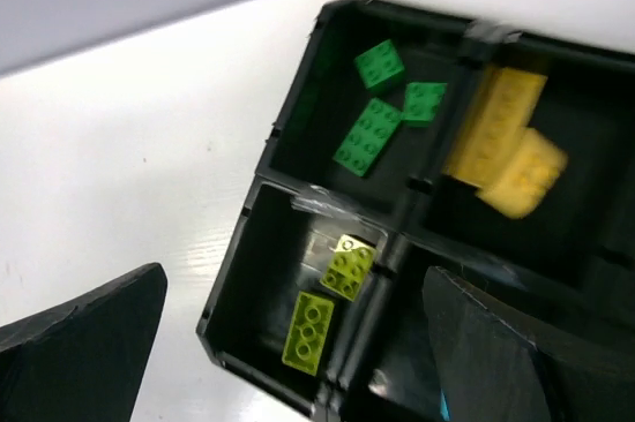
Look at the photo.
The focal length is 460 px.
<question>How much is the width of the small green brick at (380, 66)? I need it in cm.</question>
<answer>That'd be about 3.5 cm.</answer>
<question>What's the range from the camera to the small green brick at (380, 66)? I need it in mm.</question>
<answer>Its depth is about 382 mm.</answer>
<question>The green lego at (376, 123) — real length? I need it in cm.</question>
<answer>About 6.2 cm.</answer>
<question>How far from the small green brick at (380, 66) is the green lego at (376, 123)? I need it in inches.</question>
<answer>1.9 in</answer>
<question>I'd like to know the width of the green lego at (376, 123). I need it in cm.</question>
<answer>Just about 3.1 cm.</answer>
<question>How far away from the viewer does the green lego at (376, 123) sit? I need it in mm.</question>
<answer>383 mm or so.</answer>
